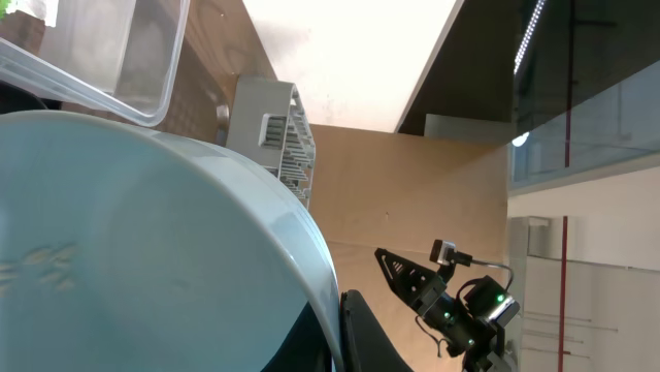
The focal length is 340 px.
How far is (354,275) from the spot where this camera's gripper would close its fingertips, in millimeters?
1091

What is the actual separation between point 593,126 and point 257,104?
2.502 metres

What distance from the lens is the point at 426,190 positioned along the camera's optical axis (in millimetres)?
1170

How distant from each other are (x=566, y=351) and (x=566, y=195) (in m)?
1.210

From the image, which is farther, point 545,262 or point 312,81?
point 545,262

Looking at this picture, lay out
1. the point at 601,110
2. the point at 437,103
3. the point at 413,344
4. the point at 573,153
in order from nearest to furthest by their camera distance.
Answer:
1. the point at 413,344
2. the point at 437,103
3. the point at 601,110
4. the point at 573,153

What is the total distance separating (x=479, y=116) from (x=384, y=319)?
810 mm

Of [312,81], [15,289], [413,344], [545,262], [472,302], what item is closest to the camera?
[15,289]

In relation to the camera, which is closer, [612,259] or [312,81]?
[312,81]

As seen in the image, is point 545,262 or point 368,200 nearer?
point 368,200

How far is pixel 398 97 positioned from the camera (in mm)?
920

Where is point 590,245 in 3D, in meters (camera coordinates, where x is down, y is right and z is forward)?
(0.448, 1.959, 2.527)

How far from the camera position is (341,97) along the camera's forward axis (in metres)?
0.961

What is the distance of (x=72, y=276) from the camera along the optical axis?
12.2cm

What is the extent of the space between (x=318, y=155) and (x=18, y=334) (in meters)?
1.120

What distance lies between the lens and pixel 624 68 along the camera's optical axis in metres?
1.765

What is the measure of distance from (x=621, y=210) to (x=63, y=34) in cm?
300.6

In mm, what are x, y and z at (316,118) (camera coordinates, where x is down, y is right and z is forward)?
(-239, -61, 1177)

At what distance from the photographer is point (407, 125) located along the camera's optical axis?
3.908 ft

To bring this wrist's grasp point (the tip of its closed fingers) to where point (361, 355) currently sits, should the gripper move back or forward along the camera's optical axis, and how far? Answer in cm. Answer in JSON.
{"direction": "back", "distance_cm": 3.8}

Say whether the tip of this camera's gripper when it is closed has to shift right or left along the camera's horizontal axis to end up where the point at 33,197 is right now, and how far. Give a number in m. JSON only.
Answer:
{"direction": "left", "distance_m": 0.094}

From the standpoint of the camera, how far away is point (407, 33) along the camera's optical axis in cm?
62.9

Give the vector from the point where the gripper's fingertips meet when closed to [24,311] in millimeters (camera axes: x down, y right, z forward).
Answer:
(9, -104, 18)

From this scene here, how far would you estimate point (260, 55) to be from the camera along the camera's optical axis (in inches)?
28.20

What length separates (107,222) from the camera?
121mm

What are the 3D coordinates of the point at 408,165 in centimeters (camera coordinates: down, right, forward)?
(-7.3, 26.7, 118.7)

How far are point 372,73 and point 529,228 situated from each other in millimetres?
2539
